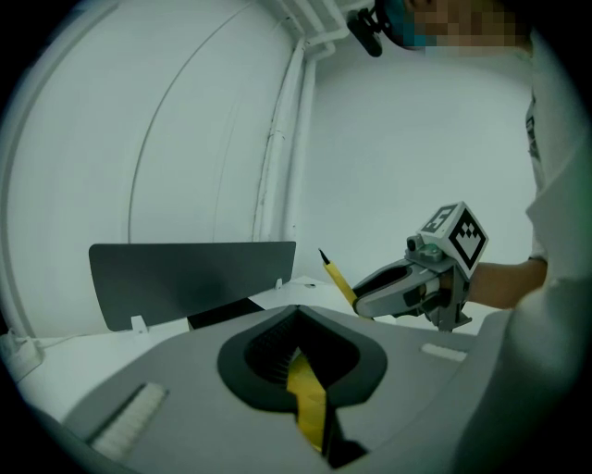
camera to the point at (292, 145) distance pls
82.5cm.
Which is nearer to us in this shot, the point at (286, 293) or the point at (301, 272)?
The point at (286, 293).
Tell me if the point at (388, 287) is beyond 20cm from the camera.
Nope.
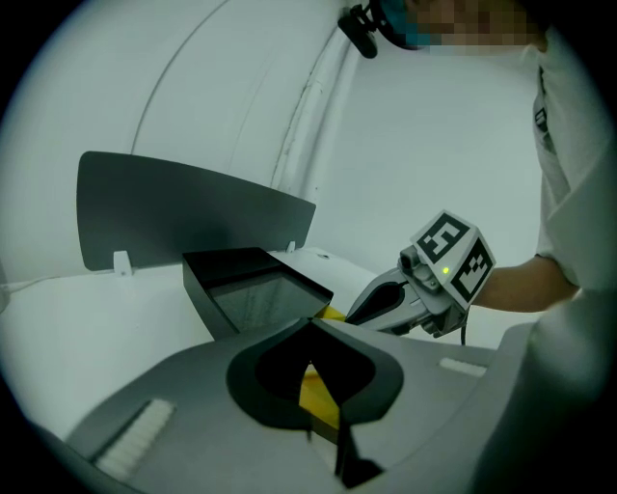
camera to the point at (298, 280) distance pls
33.0cm.
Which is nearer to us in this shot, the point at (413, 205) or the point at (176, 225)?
The point at (176, 225).
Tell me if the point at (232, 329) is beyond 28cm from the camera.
Nope.
